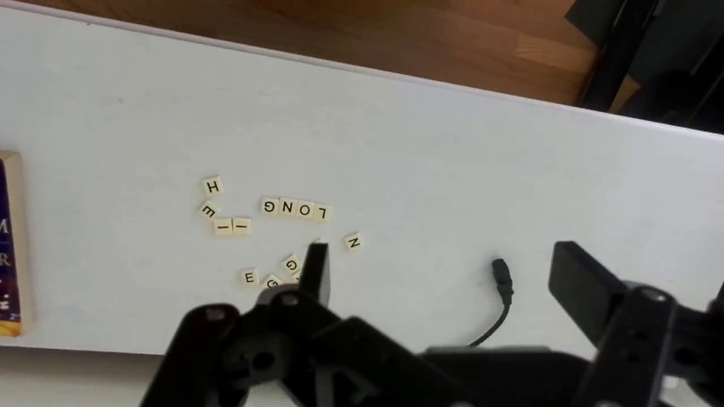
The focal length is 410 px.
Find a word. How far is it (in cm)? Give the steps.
Pixel: (285, 207)
Endpoints: (261, 204), (330, 213)
Apparent span = sqrt((330 - 261)^2 + (213 - 204)^2) = 70 px
True span: about 7.5 cm
Distance = focal length * true span / apparent span = 410 * 7.5 / 70 = 43.9 cm
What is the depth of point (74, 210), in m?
0.43
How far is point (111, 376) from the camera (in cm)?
49.7
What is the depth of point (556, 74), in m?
1.08
